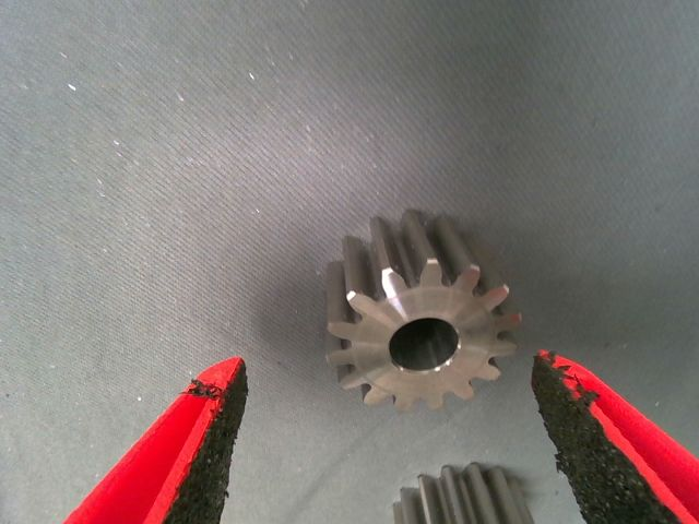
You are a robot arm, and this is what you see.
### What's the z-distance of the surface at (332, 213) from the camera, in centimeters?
About 10cm.

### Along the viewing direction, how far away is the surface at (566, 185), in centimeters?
Close to 10cm.

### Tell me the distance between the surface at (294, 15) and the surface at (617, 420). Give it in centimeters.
roughly 9cm

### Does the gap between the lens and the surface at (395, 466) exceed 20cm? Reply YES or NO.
NO.

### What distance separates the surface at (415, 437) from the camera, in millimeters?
Approximately 146mm.

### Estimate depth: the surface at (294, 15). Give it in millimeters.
Approximately 80mm.

